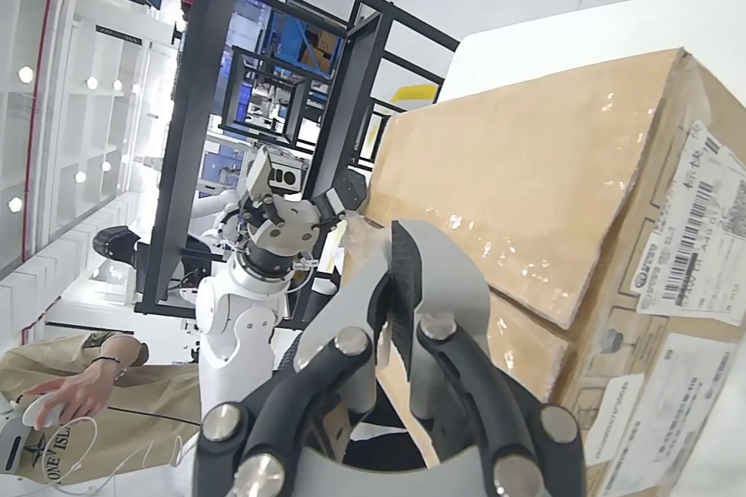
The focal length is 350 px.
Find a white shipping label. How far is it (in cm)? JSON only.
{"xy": [703, 196], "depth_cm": 15.3}
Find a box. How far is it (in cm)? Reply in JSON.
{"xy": [531, 173], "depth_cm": 18.4}
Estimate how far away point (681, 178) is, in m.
0.143
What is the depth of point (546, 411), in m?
0.070
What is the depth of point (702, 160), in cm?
14.6
